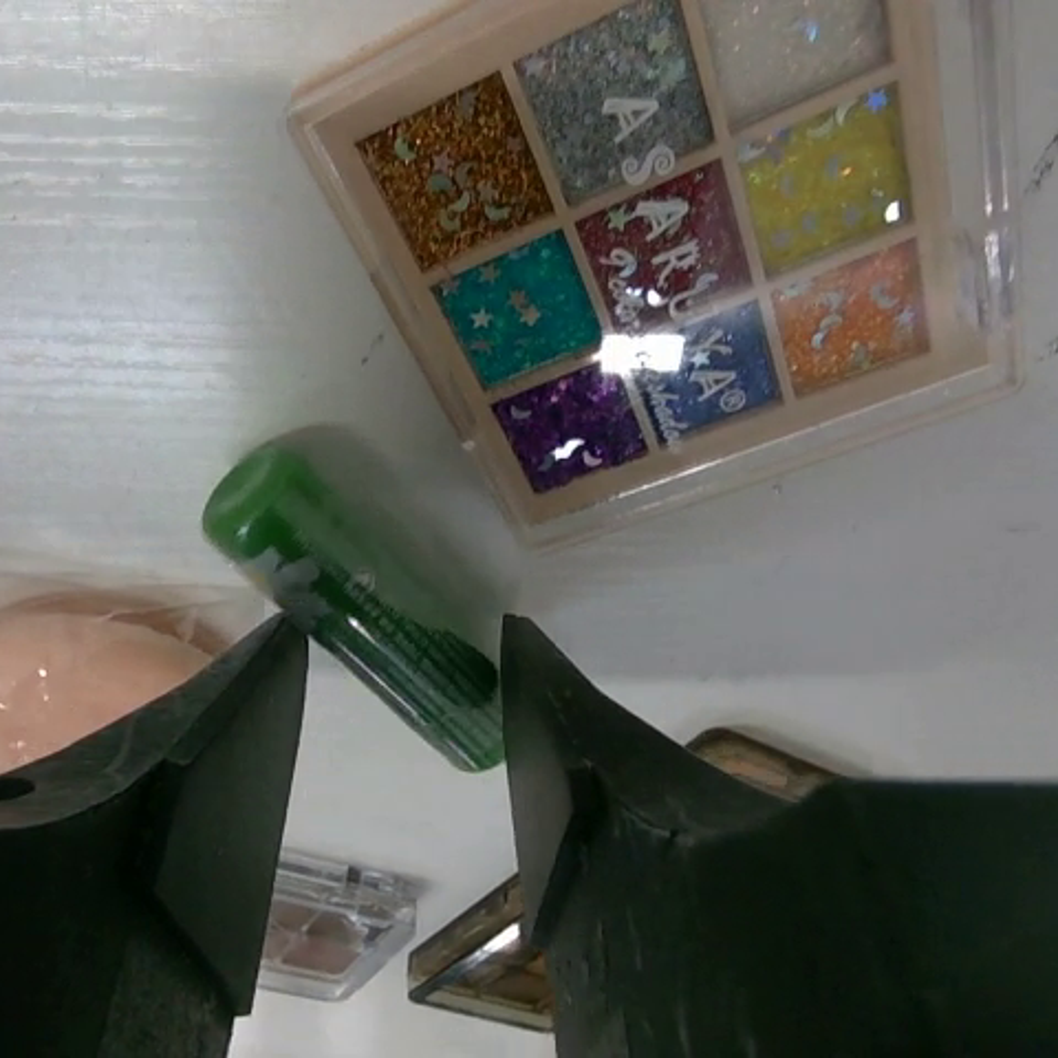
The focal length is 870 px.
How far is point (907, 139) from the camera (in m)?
0.099
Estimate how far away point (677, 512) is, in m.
0.139
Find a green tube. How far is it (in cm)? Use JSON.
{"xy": [358, 585], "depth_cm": 12.8}
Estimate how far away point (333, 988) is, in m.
0.247
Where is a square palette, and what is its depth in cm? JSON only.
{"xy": [686, 243], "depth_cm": 10.6}
